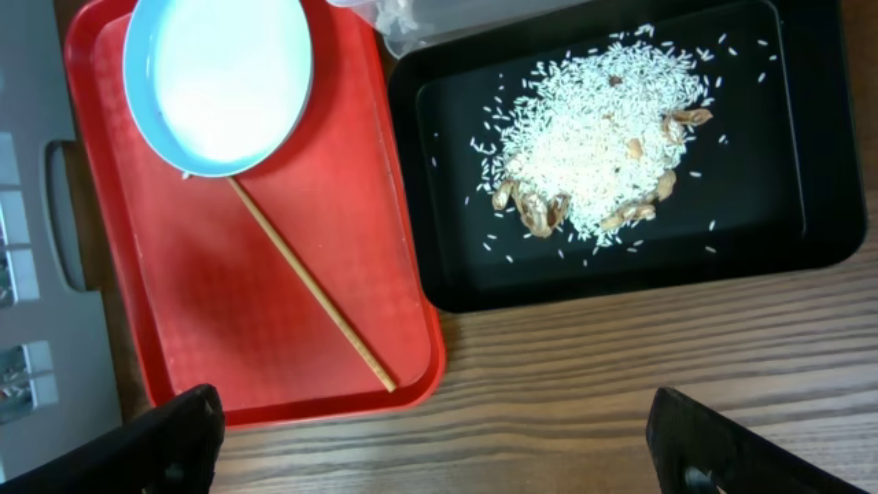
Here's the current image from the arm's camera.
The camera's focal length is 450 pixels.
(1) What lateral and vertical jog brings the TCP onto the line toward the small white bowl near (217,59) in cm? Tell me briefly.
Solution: Just 19.2 cm left and 5.9 cm up.
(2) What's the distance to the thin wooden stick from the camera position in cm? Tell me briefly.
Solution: Its depth is about 38.8 cm.
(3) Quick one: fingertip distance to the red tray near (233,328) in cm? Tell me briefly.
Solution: I estimate 36.7 cm.
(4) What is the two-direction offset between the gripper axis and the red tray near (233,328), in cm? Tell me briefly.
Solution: The gripper should go 18.7 cm left and 16.8 cm down.
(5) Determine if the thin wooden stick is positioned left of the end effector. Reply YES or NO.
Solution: YES
